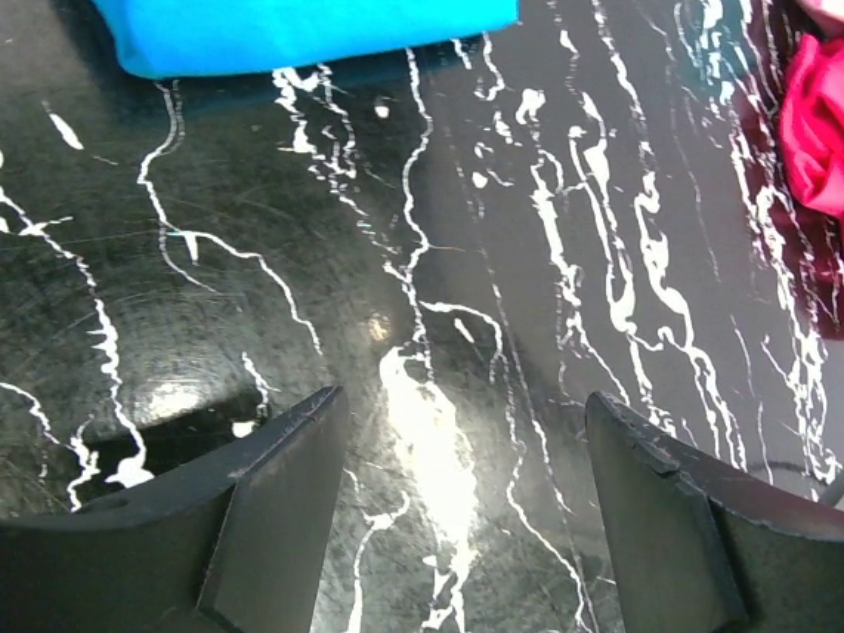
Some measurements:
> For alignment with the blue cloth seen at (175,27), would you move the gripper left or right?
left
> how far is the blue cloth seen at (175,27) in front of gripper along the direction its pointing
7.4cm
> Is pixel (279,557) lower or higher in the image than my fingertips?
lower
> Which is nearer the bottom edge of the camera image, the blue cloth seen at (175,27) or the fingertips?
the fingertips
